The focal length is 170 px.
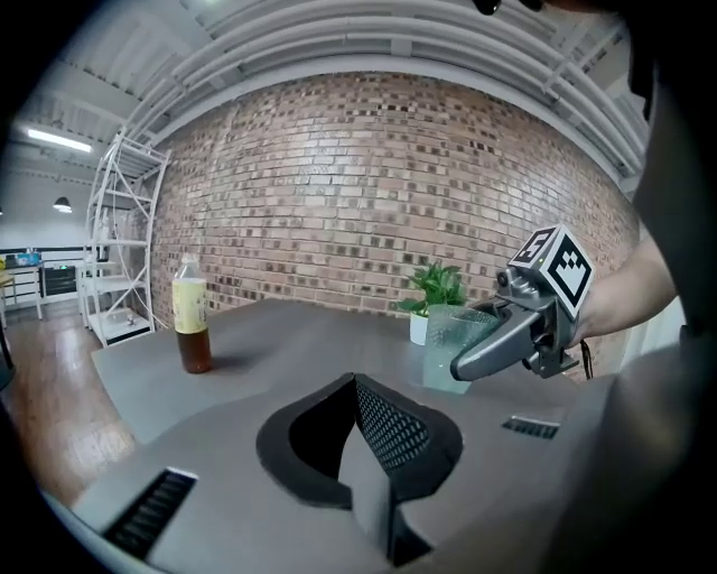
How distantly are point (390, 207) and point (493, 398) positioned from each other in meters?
0.799

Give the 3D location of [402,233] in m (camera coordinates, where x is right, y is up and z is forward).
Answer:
(0.216, 0.253, 0.764)

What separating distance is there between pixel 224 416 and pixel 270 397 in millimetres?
78

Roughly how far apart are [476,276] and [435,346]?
2.607ft

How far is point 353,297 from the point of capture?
2.695ft

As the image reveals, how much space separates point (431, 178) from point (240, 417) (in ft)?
3.447

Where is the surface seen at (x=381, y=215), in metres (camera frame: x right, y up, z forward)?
(0.117, 0.341, 0.765)

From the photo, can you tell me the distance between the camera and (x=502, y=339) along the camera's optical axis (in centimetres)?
11.1

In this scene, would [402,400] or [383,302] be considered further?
[383,302]

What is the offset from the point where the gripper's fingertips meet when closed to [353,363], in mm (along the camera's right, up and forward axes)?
(-16, -125, 265)

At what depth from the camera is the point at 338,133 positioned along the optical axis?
736 millimetres

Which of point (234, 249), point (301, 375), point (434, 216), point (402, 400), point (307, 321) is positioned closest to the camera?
point (402, 400)

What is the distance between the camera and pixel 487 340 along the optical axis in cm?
11.9

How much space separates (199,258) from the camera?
0.907 metres

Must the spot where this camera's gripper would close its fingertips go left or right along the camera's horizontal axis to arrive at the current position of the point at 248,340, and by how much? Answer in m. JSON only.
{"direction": "left", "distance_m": 0.295}

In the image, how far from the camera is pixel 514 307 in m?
0.137

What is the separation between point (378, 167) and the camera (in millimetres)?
739

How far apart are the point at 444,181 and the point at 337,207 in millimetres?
553

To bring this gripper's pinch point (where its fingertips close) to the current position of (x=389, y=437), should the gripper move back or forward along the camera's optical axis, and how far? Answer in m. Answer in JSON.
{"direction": "back", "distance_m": 0.046}

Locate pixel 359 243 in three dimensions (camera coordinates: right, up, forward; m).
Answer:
(0.010, 0.208, 0.791)

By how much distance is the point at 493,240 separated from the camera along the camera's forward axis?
71.3 centimetres

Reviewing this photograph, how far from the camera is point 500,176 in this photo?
665 millimetres

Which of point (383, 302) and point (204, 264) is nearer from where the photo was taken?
point (383, 302)

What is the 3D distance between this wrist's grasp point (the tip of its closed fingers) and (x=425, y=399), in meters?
0.252

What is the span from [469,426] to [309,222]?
92.2 cm

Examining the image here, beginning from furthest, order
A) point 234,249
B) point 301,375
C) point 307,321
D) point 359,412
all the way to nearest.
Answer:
point 234,249, point 307,321, point 301,375, point 359,412

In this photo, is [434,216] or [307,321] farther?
[434,216]
